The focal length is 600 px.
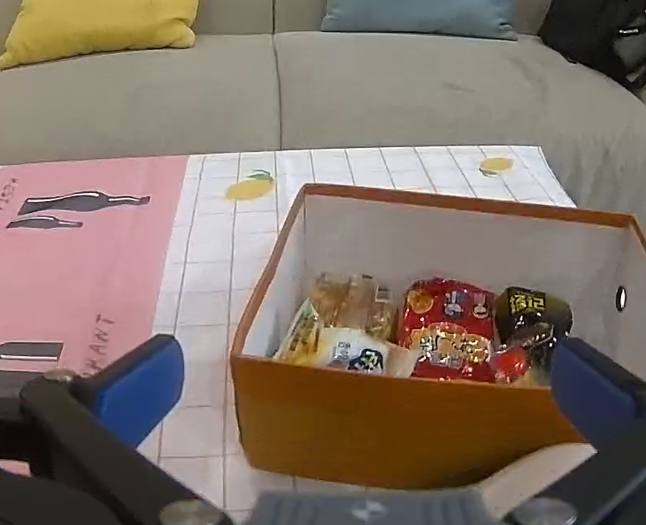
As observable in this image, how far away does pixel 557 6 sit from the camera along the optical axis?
3.931ft

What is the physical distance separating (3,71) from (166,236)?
30.57 inches

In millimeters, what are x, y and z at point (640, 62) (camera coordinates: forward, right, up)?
(1057, 647, 399)

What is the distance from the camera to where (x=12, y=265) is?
0.58 metres

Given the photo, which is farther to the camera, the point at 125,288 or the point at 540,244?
the point at 125,288

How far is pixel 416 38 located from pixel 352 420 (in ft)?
3.43

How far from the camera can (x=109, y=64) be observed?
1.06m

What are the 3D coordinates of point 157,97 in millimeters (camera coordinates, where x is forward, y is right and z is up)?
(936, -275, 264)

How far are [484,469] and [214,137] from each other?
64.7 cm

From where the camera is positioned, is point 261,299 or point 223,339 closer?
point 261,299

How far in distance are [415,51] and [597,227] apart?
2.545ft

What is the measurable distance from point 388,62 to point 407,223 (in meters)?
0.68

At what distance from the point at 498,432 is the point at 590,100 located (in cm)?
82.3

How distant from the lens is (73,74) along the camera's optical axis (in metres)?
1.03

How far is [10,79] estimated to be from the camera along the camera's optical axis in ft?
3.39

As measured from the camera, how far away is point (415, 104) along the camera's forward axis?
2.999ft

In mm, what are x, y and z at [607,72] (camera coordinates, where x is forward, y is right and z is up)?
(1103, 588, 385)

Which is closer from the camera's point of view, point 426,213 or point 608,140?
point 426,213

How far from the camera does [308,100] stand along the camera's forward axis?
955 mm

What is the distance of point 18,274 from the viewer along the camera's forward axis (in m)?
0.57

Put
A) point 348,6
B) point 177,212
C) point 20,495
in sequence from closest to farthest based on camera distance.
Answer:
point 20,495
point 177,212
point 348,6

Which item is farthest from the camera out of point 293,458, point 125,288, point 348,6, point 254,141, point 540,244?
point 348,6

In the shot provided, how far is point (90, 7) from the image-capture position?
110.2 cm
